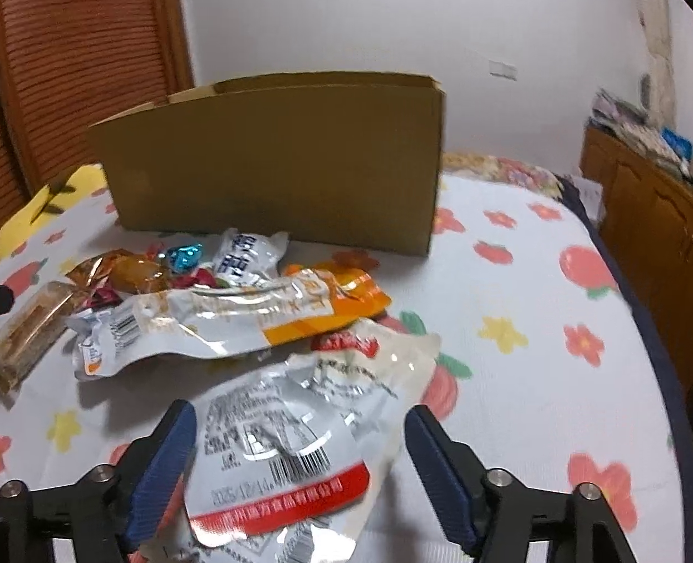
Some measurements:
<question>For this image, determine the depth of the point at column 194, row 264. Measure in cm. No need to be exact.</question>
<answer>Approximately 22 cm</answer>
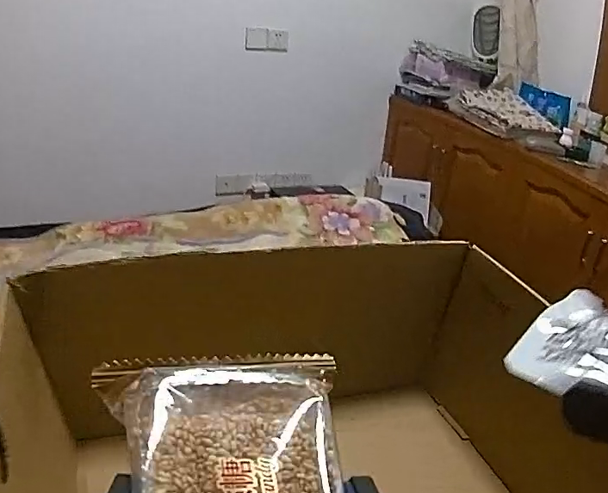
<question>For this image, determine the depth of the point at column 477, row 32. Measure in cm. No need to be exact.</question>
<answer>Approximately 221 cm</answer>
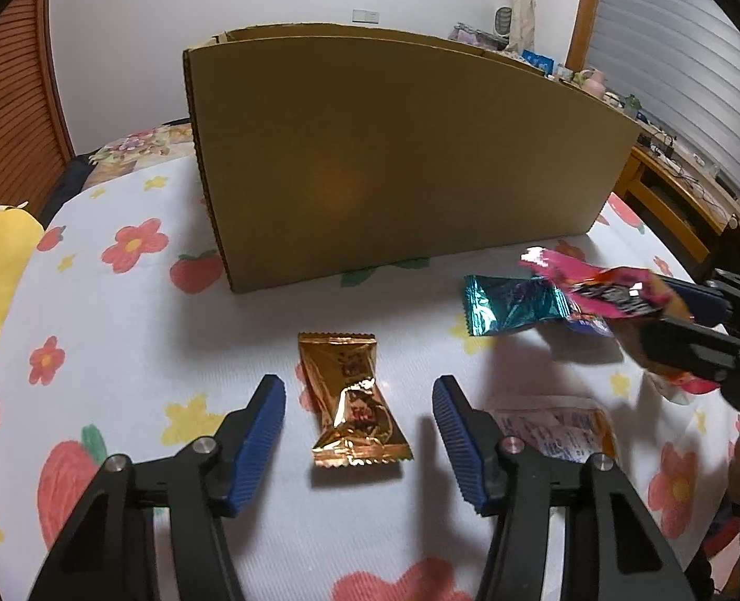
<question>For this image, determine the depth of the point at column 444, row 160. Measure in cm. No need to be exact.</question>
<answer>Approximately 14 cm</answer>
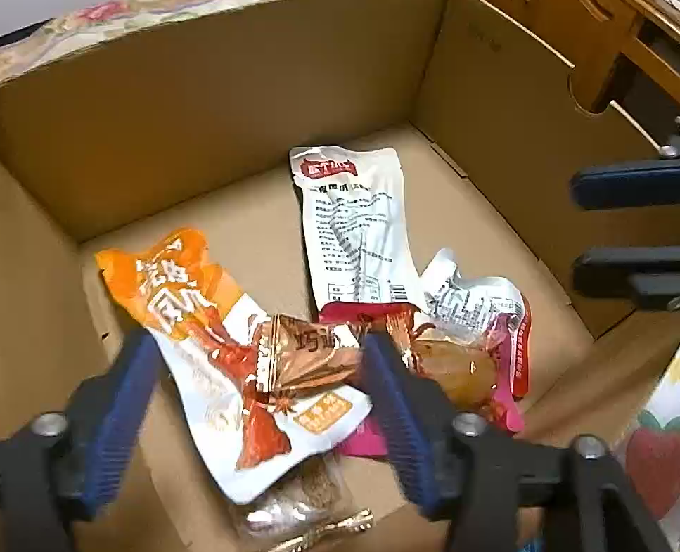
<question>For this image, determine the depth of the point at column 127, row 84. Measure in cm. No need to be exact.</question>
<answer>Approximately 17 cm</answer>
